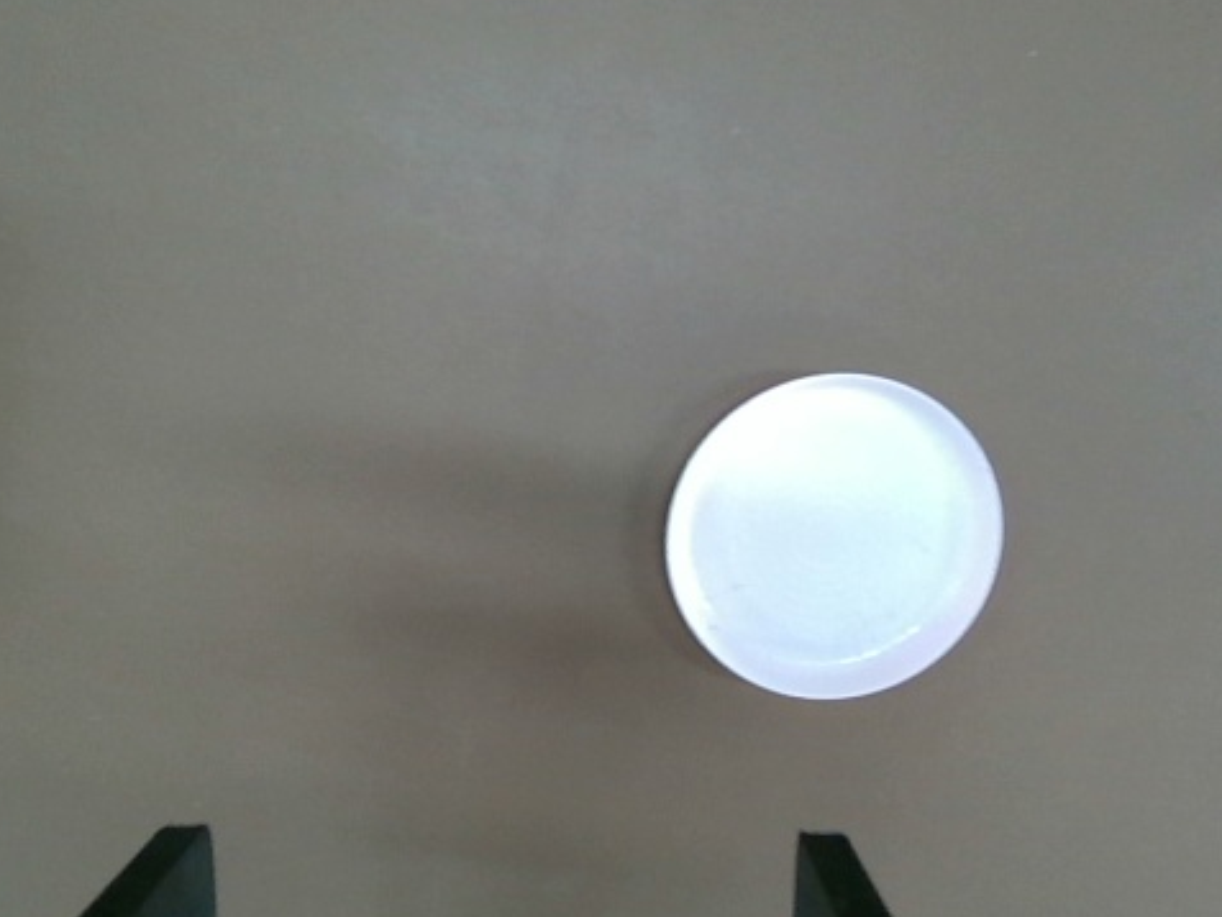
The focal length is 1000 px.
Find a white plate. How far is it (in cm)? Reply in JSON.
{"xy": [833, 534], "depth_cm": 56.0}
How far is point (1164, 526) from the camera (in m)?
0.570
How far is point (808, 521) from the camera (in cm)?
55.9
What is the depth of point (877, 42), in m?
0.517
